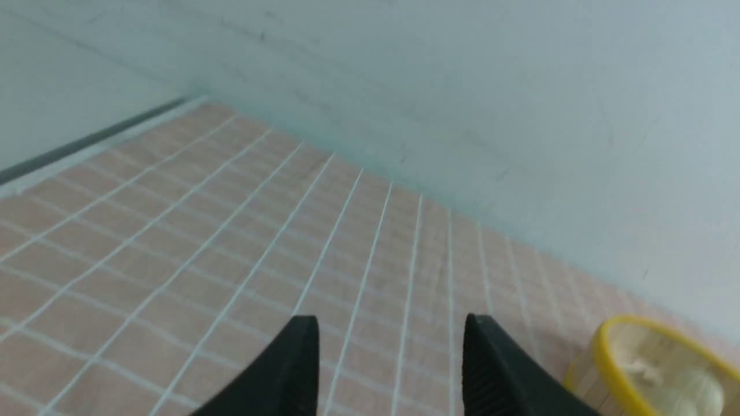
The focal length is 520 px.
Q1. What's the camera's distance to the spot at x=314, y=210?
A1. approximately 0.586 m

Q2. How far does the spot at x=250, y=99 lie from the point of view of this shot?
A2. approximately 0.751 m

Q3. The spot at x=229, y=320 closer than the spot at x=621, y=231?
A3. yes

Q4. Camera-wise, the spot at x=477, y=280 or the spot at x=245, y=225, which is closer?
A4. the spot at x=245, y=225

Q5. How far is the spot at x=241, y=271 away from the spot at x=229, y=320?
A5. approximately 0.063 m

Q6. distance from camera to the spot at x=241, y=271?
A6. approximately 0.440 m

